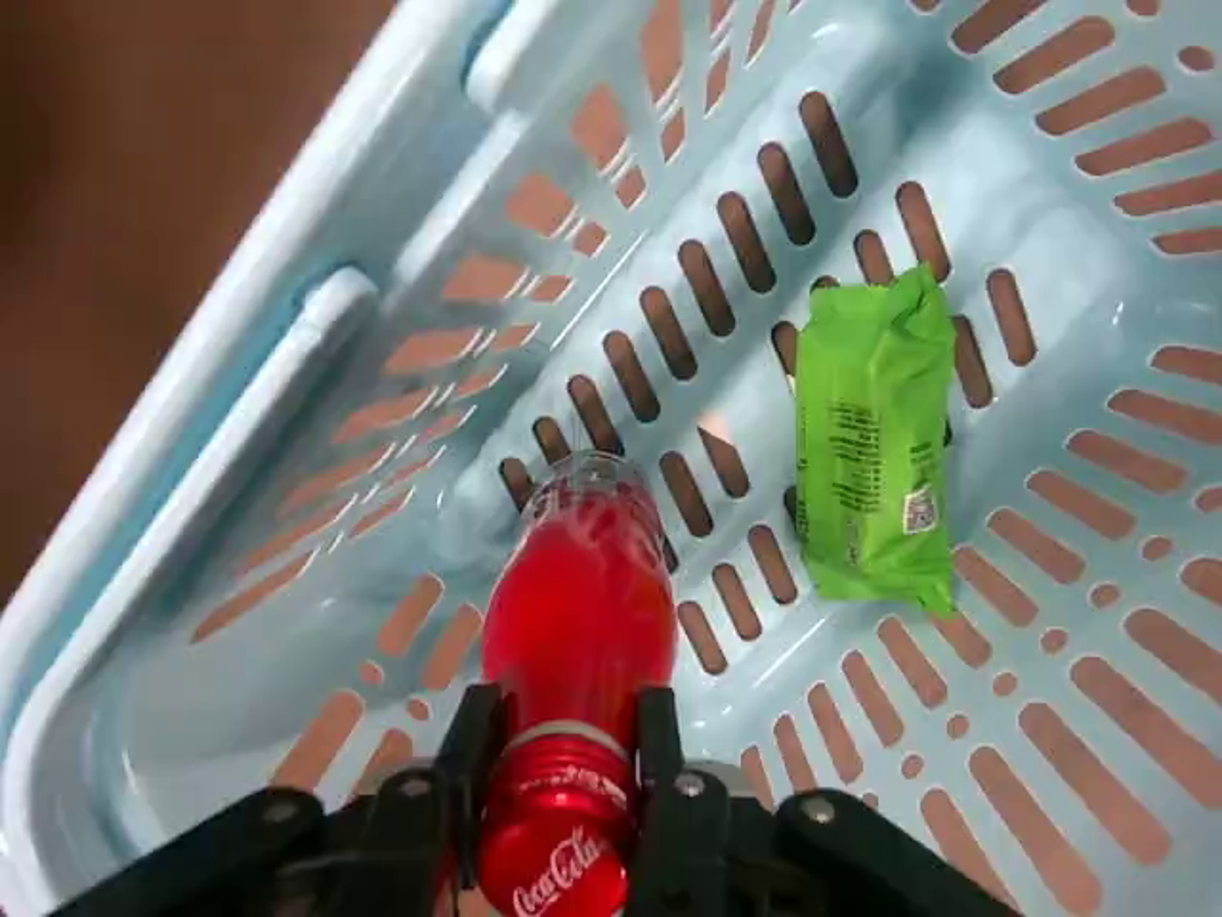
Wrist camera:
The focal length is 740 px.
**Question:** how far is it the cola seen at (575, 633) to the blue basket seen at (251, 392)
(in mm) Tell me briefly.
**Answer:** About 79 mm apart.

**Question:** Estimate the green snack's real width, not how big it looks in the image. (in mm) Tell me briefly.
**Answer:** Best guess: 50 mm.

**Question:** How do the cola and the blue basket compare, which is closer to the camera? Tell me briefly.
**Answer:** The blue basket is nearer the lens.

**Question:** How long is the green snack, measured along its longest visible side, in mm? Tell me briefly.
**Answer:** 114 mm.

